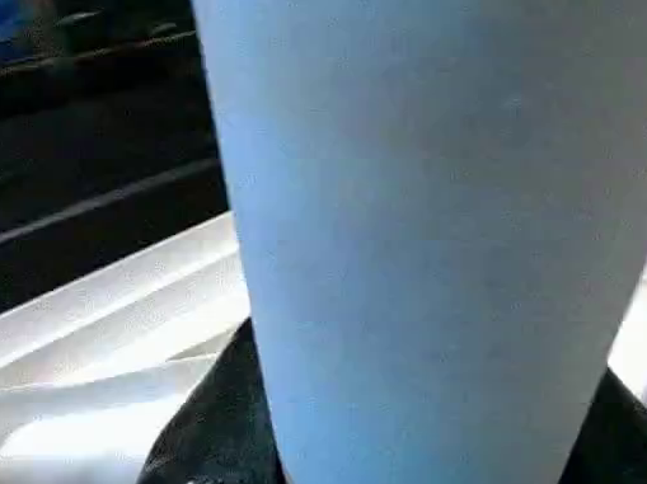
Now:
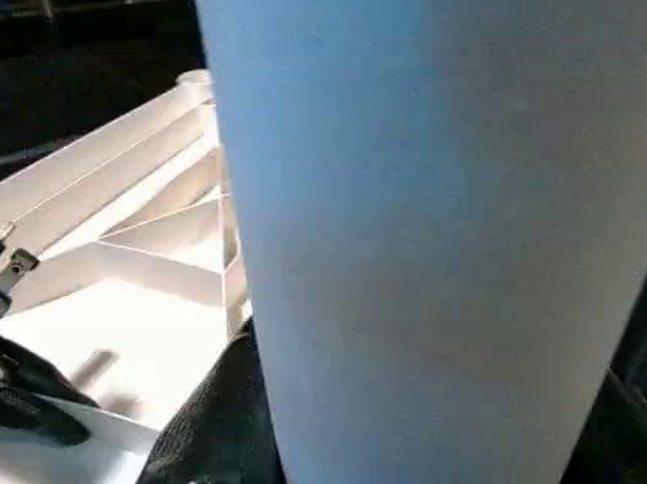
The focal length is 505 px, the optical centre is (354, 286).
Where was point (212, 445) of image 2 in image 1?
on the gripper
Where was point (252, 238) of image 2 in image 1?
moved
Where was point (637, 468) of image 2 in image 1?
on the gripper
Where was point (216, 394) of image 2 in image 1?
on the gripper
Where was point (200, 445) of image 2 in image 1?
on the gripper
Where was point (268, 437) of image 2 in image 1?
on the gripper
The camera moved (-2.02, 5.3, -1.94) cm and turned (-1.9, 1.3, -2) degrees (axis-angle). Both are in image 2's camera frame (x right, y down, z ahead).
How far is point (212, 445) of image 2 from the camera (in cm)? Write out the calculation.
Same point in image 1: it moves with the camera, so can't triangulate
Estimated depth: about 6.6 cm
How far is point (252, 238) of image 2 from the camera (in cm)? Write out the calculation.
Same point in image 1: it moved, so can't triangulate
Estimated depth: about 5.3 cm
